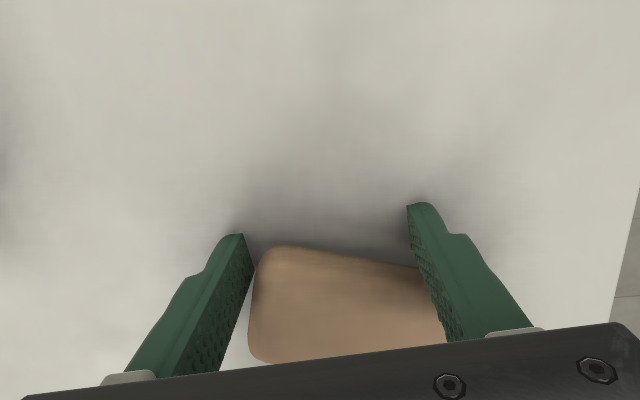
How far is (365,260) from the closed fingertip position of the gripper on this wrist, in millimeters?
19

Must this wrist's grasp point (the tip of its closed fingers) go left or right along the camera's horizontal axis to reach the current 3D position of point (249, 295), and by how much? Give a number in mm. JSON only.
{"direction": "left", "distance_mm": 36}

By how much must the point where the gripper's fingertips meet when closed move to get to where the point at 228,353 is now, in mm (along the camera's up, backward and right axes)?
(-61, -28, -49)

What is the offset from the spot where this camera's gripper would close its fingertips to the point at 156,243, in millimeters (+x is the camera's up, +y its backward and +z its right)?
(-2, -4, -75)

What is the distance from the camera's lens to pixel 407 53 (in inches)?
4.82

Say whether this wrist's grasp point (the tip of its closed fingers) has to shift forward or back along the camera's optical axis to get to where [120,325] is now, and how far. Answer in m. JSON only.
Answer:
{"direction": "forward", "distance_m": 0.023}

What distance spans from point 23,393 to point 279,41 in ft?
0.768

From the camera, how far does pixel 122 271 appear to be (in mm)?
162

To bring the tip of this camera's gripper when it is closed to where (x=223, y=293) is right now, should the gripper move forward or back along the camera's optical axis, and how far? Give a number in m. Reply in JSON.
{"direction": "back", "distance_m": 0.031}

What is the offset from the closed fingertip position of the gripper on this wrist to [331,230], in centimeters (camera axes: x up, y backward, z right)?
(0.4, 0.2, 0.2)

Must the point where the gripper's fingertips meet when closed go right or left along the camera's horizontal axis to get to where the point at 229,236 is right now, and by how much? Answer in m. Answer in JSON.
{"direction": "left", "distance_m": 0.041}

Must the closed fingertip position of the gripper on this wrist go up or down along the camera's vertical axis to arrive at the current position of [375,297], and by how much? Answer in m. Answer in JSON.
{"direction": "down", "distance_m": 0.019}

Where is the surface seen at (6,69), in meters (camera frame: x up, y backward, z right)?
(0.048, -0.130, -0.115)

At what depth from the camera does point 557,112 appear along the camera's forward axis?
0.420 ft

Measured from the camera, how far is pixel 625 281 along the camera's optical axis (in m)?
1.173

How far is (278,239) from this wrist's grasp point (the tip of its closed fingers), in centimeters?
2.1

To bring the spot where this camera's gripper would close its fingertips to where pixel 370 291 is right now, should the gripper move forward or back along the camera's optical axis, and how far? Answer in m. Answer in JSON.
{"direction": "back", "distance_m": 0.020}

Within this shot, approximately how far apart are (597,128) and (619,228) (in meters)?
0.046

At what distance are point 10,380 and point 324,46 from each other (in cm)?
23.9

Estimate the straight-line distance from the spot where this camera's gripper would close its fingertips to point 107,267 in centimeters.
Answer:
10.2
